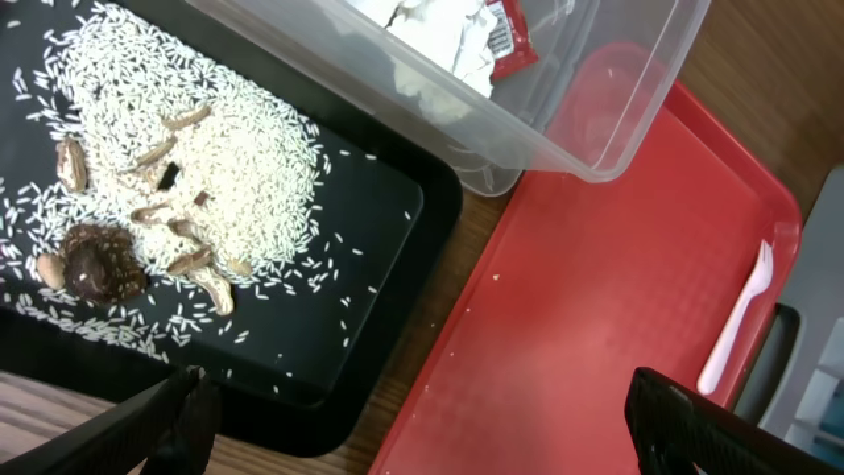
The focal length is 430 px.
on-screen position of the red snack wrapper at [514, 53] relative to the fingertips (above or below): Above.
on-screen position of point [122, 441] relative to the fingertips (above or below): Below.
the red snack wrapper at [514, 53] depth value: 287 millimetres.
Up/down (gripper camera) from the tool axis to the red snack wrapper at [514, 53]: Up.
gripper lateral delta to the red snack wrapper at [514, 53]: Right by 62 millimetres.
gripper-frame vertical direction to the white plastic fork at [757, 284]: Down.
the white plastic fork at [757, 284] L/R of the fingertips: Right.
